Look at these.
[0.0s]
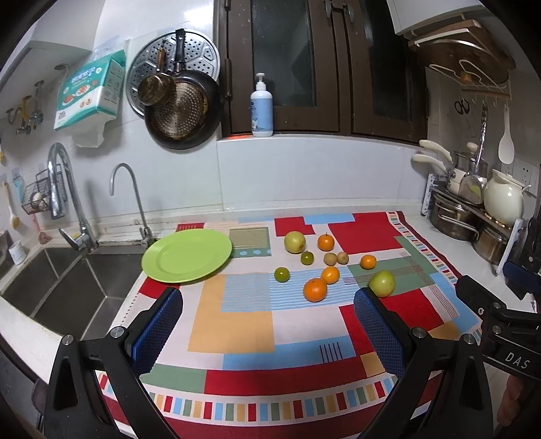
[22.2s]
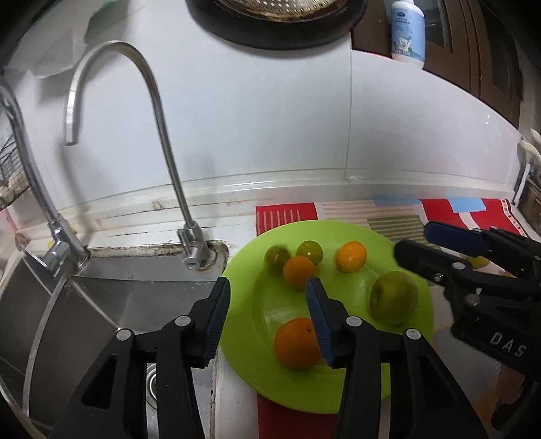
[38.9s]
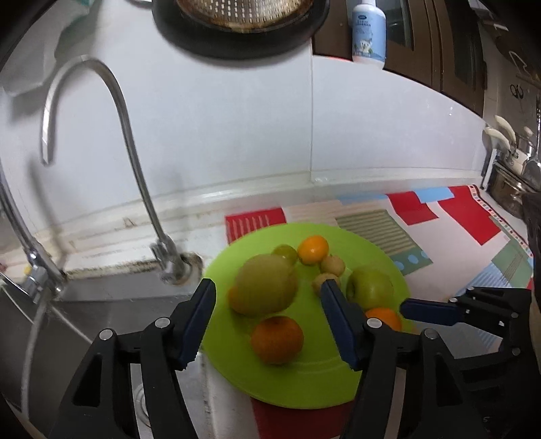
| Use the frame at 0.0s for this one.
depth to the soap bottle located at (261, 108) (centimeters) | 48.9 |
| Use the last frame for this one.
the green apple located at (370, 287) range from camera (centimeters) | 15.9 |
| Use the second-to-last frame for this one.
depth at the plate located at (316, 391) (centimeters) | 11.8 |
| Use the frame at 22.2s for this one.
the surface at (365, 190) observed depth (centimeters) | 30.7 |
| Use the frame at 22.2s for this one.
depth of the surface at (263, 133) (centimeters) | 26.3 |
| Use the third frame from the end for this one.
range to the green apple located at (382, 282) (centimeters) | 31.5 |
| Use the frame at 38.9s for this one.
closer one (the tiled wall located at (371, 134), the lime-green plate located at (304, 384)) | lime-green plate |
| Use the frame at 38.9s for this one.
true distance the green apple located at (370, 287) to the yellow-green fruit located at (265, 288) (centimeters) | 9.0 |
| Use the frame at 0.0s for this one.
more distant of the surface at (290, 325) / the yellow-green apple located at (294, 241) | yellow-green apple located at (294, 241) |
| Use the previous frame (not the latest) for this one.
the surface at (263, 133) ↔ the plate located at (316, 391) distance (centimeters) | 29.4 |
